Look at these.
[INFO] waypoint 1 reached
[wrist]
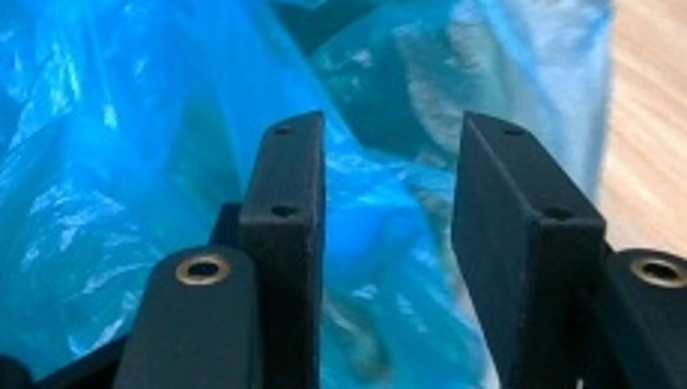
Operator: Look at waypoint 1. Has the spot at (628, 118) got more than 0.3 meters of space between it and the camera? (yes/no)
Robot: yes
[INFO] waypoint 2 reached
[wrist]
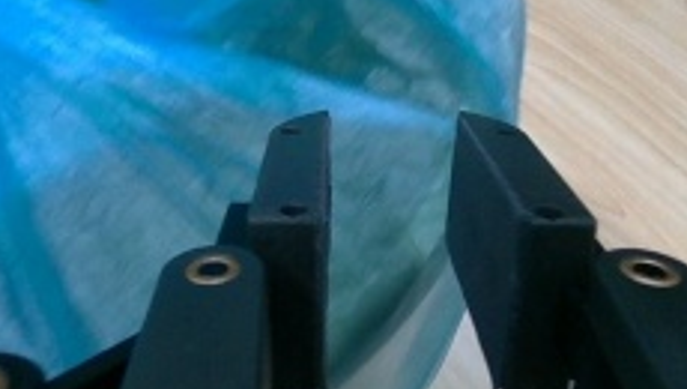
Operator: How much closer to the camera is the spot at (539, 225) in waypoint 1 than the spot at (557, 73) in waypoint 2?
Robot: 0.33 meters
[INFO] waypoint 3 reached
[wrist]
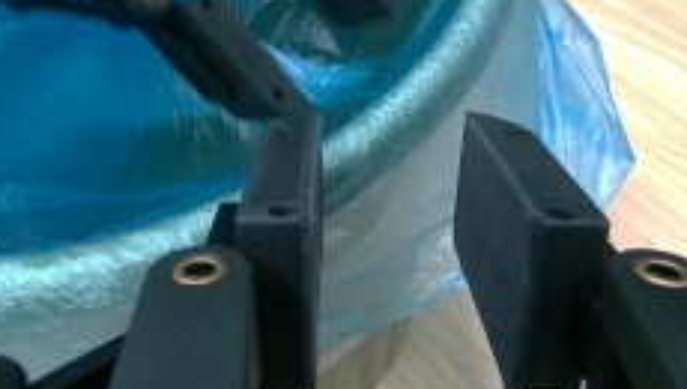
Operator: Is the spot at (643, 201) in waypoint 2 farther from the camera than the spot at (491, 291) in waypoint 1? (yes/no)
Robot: yes
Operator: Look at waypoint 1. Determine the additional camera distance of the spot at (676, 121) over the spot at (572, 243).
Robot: 0.33 meters
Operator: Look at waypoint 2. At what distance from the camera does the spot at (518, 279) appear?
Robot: 0.08 meters
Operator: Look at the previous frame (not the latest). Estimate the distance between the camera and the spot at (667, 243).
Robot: 0.34 meters
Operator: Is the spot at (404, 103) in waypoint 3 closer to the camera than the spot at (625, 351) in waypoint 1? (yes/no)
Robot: no
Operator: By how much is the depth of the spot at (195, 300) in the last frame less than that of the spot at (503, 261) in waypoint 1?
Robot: 0.02 meters
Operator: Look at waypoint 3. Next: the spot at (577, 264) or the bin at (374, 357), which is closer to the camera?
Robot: the spot at (577, 264)
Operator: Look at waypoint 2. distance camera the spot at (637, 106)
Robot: 0.39 meters
